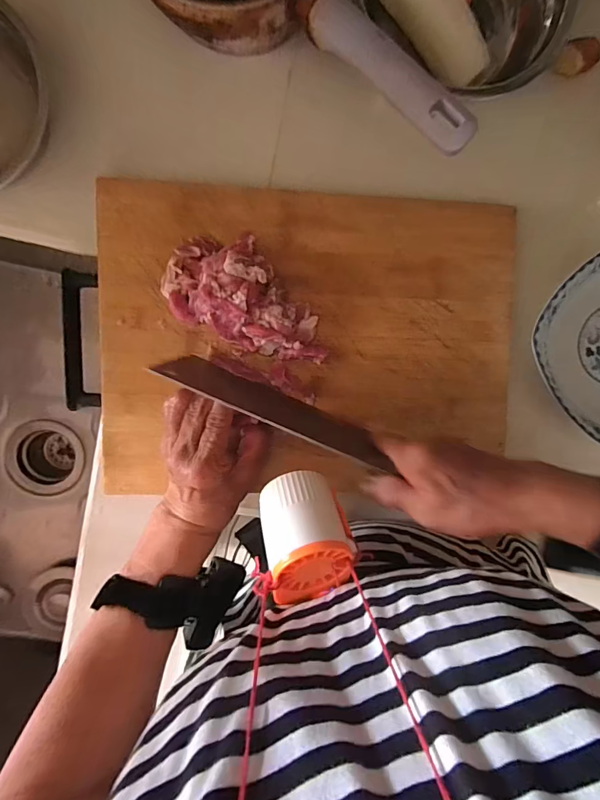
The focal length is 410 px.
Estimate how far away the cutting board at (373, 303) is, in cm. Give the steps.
Endpoints: (99, 337), (510, 337)
True size ≈ 37.5 cm
Apparent size = 510 - 99 = 411 px
Distance = focal length × true size / apparent size = 410 × 37.5 / 411 = 37.4 cm
